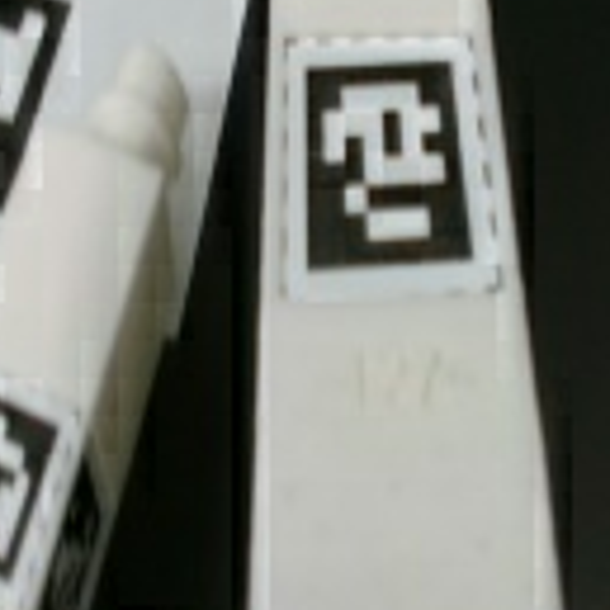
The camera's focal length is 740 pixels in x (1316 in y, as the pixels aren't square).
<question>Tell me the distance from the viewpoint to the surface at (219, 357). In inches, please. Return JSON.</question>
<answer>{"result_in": 7.7}</answer>
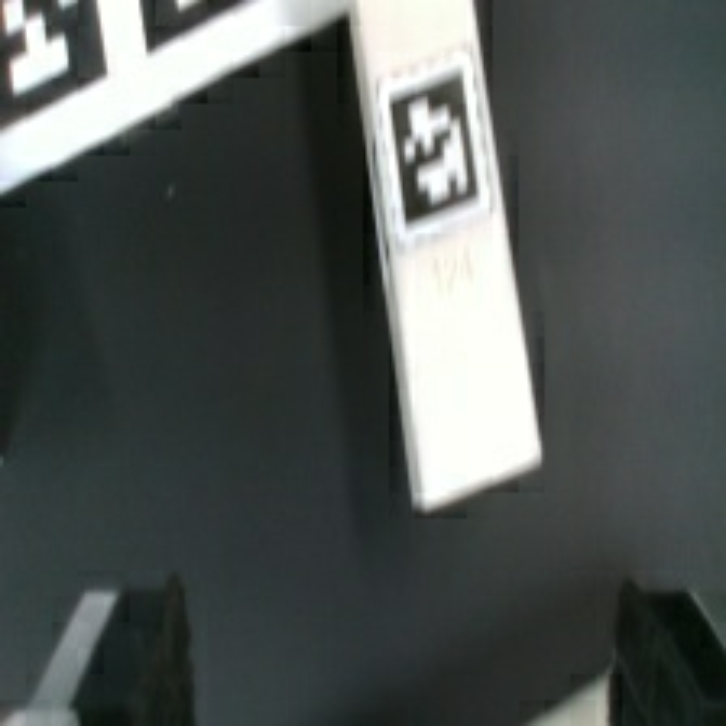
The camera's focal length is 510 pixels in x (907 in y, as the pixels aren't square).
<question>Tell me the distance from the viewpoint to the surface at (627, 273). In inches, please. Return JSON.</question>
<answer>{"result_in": 6.4}</answer>
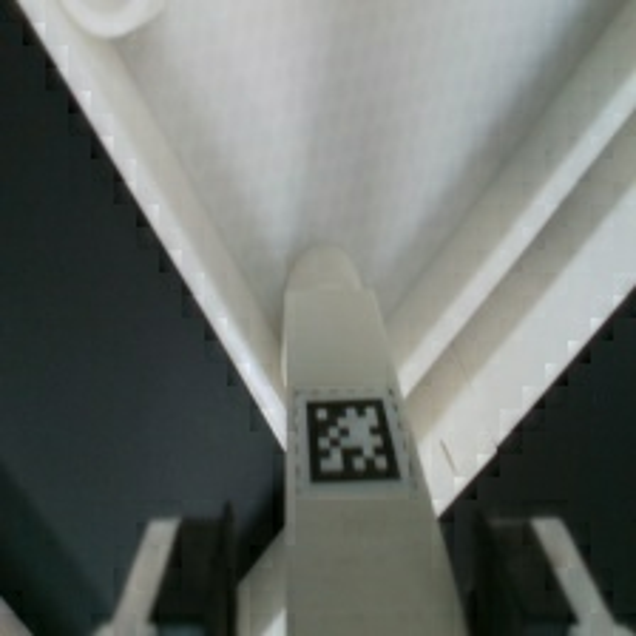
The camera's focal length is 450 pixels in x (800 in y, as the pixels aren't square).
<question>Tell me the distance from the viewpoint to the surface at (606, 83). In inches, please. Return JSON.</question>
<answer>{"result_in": 6.3}</answer>
